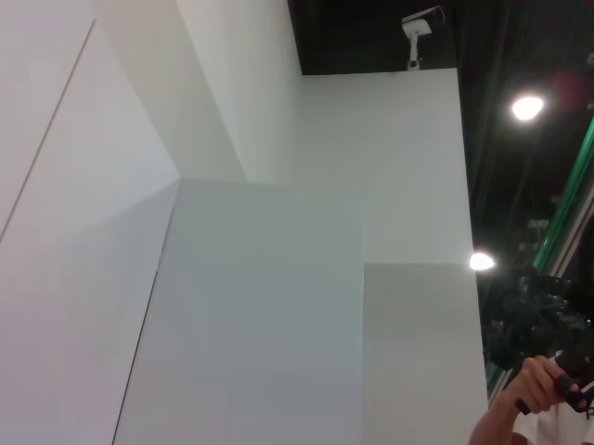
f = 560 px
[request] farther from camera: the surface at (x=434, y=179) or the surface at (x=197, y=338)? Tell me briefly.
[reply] My answer is the surface at (x=434, y=179).
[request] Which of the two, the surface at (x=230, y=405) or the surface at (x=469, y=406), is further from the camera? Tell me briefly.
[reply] The surface at (x=469, y=406) is more distant.
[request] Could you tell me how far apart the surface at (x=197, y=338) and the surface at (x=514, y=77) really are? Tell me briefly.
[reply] They're about 3.38 m apart.
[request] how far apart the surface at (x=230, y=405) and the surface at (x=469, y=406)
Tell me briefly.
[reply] I get 1.17 m.
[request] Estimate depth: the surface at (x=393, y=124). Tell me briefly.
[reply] The camera is 2.46 m from the surface at (x=393, y=124).
